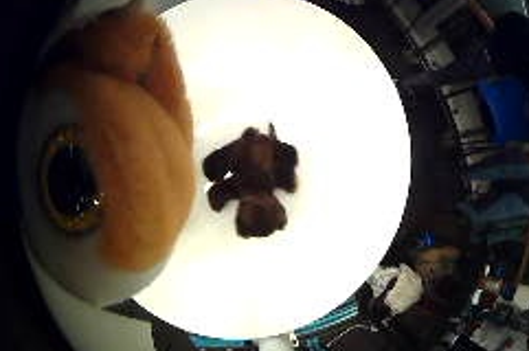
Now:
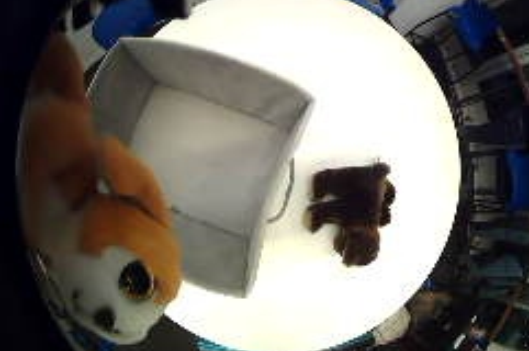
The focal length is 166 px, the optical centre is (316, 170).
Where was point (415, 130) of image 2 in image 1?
[323, 83]
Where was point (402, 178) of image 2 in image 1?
[314, 136]
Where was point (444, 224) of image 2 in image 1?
[397, 174]
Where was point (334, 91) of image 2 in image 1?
[220, 78]
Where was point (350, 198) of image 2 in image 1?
[237, 170]
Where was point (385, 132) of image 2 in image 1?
[280, 96]
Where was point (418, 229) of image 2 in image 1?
[355, 185]
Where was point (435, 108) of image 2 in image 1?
[351, 54]
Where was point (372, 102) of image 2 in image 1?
[260, 72]
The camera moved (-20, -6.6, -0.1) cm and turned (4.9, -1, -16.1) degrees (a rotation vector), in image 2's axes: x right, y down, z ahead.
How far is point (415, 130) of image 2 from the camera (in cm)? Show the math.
In image 1: (323, 83)
Lens distortion: too large to triangulate
Estimated depth ≈ 42.2 cm
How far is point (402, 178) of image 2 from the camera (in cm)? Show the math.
In image 1: (314, 136)
Lens distortion: too large to triangulate
Estimated depth ≈ 39.5 cm
